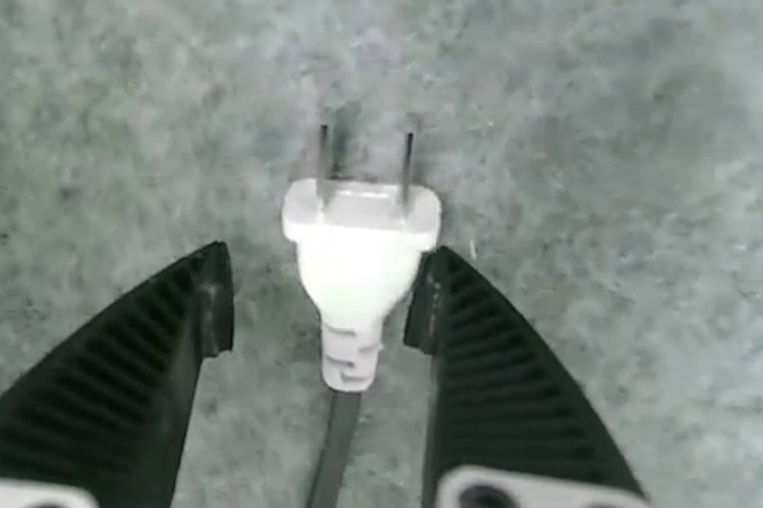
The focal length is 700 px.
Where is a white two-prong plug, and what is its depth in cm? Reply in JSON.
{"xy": [361, 233], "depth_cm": 10.7}
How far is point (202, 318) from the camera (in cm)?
11.4
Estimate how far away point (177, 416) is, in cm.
9.8
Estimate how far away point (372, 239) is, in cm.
10.8
